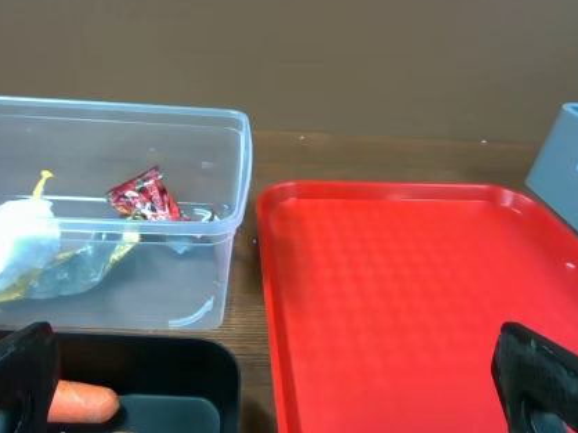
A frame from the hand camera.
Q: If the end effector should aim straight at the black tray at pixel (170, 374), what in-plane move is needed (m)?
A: 0.063 m to the left, 0.140 m down
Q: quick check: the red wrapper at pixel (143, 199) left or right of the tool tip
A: left
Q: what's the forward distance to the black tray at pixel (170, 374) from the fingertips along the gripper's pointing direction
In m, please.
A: 0.115 m
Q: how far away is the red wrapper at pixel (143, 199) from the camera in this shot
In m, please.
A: 0.415 m
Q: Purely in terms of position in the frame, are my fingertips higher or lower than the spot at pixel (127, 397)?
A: higher
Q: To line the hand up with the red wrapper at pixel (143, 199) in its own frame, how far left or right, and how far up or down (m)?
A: 0.127 m to the left, 0.121 m down
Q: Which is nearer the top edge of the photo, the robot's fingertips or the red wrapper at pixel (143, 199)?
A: the red wrapper at pixel (143, 199)
